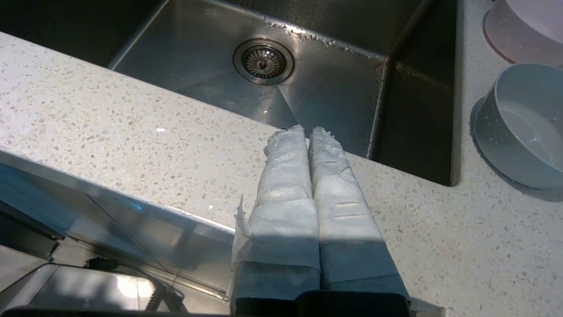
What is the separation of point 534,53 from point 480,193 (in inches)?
7.49

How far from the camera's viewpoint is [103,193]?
9.47 inches

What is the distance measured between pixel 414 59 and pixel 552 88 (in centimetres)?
24.8

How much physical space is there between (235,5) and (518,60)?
0.521 metres

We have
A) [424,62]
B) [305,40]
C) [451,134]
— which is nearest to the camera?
[451,134]

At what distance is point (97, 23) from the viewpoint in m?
0.504

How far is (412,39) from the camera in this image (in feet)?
1.895

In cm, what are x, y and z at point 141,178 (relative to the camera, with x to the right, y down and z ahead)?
(-10.7, 1.6, 24.0)

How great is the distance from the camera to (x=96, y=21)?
1.643ft

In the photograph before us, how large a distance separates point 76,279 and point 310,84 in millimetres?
721

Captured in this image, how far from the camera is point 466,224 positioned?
0.850ft

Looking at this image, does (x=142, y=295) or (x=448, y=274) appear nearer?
(x=448, y=274)

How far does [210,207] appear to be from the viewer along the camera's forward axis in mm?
235

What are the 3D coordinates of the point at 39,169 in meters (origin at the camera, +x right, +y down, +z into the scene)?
(-0.191, 0.008, 0.244)

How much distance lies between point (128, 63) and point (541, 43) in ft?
2.003

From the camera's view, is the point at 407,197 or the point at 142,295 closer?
the point at 407,197

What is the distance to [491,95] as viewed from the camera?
0.283m

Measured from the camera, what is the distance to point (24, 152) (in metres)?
0.237

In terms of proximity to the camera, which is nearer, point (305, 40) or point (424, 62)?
point (424, 62)

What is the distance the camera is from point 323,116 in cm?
60.3

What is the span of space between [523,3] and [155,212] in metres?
0.486

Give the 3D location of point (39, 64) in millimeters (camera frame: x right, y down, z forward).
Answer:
(-218, -84, 279)

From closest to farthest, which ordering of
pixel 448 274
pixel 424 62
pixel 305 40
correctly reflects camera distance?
pixel 448 274
pixel 424 62
pixel 305 40
